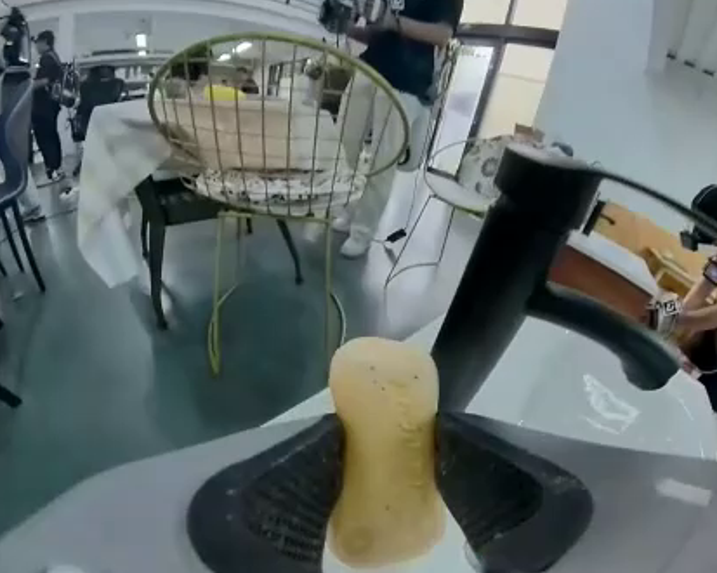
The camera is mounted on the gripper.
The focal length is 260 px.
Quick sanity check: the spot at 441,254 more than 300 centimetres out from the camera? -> nope
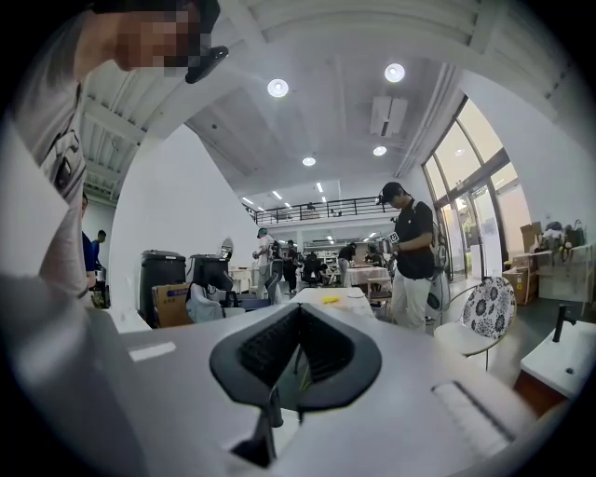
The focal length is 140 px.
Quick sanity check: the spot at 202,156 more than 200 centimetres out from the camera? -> yep
